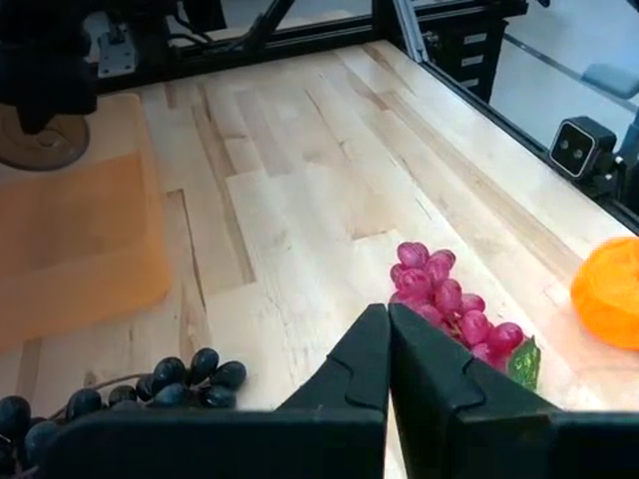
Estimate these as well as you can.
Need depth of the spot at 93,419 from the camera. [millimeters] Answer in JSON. {"result_mm": 36}
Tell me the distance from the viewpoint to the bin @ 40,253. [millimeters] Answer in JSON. {"result_mm": 403}
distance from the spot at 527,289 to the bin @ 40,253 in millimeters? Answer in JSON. {"result_mm": 421}
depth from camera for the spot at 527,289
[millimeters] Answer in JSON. {"result_mm": 325}
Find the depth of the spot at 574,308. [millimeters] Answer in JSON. {"result_mm": 309}
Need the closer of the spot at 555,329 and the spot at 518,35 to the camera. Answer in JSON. {"result": "spot at 555,329"}
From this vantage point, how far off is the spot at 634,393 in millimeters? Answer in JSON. {"result_mm": 259}
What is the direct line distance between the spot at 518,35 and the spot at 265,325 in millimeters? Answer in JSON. {"result_mm": 3301}
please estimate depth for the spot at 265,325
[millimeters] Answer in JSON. {"result_mm": 325}
